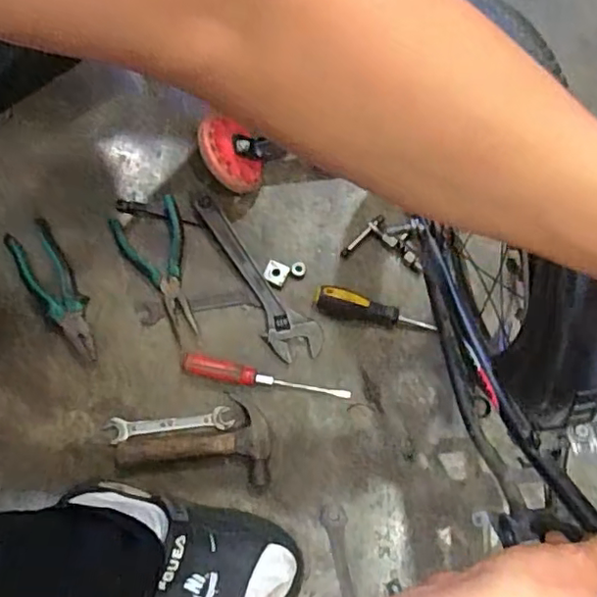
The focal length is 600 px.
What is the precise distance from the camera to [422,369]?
739 mm

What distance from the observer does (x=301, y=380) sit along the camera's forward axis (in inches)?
28.58

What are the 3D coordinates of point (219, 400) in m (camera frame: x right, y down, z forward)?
(-0.095, 0.122, 0.722)

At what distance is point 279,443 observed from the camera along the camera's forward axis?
71.0 cm

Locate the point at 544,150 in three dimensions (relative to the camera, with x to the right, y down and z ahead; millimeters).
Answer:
(99, -60, 241)

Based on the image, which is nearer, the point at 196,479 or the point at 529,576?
the point at 529,576

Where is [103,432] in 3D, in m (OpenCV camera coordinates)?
(-0.229, 0.158, 0.708)

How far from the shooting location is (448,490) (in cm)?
70.0

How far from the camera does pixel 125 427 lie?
0.707 meters

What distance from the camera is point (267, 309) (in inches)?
29.03

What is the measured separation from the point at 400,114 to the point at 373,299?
518mm

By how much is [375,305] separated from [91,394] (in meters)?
0.358

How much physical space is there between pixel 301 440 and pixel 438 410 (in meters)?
0.171

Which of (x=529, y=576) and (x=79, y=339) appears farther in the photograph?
(x=79, y=339)

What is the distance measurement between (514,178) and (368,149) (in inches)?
2.42

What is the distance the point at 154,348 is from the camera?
74.4cm

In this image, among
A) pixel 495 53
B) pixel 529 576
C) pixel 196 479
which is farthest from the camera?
pixel 196 479

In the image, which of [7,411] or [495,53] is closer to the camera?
[495,53]

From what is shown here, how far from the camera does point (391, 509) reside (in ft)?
2.292

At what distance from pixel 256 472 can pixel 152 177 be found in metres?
0.403

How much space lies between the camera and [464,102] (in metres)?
0.231

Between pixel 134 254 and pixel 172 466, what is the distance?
0.864ft

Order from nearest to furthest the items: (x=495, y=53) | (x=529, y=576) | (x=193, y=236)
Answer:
1. (x=495, y=53)
2. (x=529, y=576)
3. (x=193, y=236)
